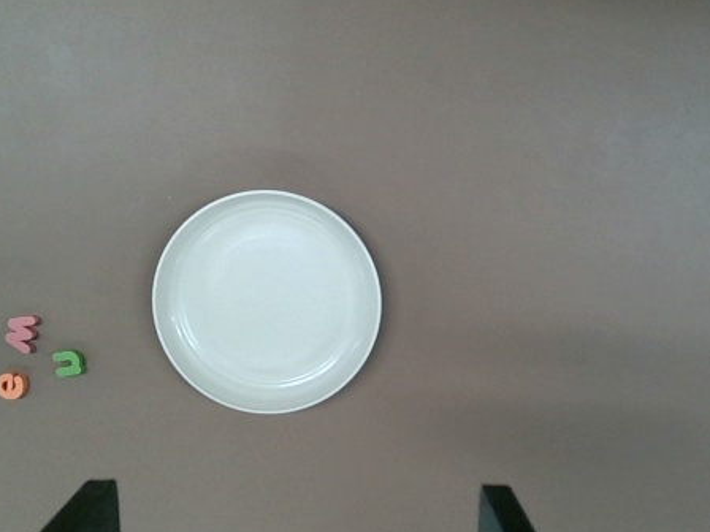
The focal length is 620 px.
### the depth at the spot at pixel 452,106?
(A) 1.116 m
(B) 2.331 m
(C) 0.534 m
(D) 0.256 m
C

### Find the distance between the spot at pixel 604,254 and the camera.
(A) 1.017 m
(B) 0.553 m
(C) 0.300 m
B

### Is the spot at pixel 164,273 more than 0.3 m from where the picture was taken?
(A) Yes
(B) No
A

### does the spot at pixel 449,203 exceed 0.9 m in distance from the camera
(A) No
(B) Yes
A

